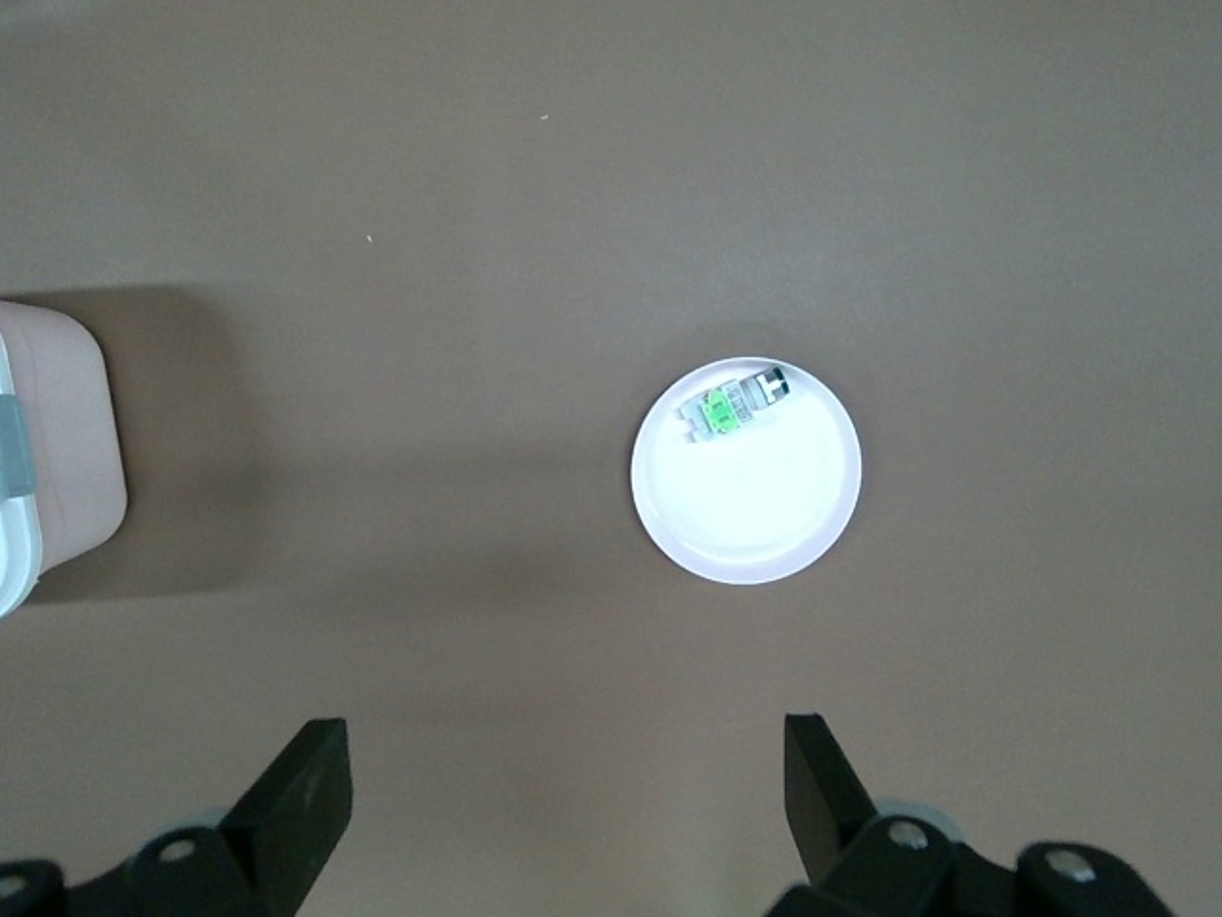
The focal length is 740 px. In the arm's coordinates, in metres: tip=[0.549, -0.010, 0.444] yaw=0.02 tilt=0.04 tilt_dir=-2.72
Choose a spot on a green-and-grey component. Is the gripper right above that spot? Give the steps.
Green-and-grey component: at (718, 411)
Going straight down, the gripper lands at: (616, 462)
Offset right in the image ≈ 0.081 m
Offset up in the image ≈ 0.042 m
Image right, in the arm's axes = (cos(yaw), sin(yaw)) = (cos(0.02), sin(0.02)) = (1.000, 0.020)
Image up, in the arm's axes = (-sin(yaw), cos(yaw)) = (-0.020, 1.000)
Move = offset right * image right + offset up * image up = 0.081 * (1.000, 0.020) + 0.042 * (-0.020, 1.000) = (0.080, 0.044) m
Goal = tip + move = (0.549, -0.010) + (0.080, 0.044) = (0.629, 0.034) m
Length of the move = sqrt(0.080^2 + 0.044^2) = 0.091 m
Lined up (within 0.02 m)? 0.091 >= 0.02, so no
